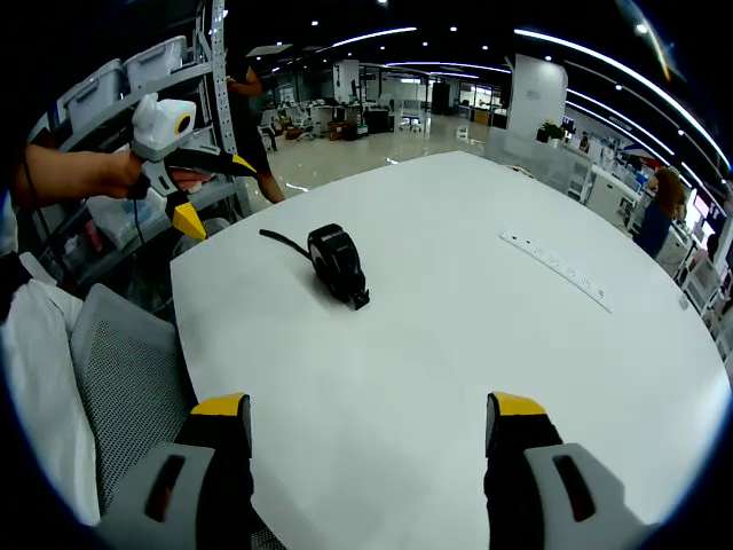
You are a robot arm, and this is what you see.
What's the distance to point column 554, row 344 from the camera position? Answer: 10.4 in
Please determine how far apart point column 184, row 281 and point column 212, row 380 are. Answer: 9.4 in
Camera-to-point column 184, row 281 range? Answer: 14.4 in
depth of point column 300, row 440 Answer: 7.8 in
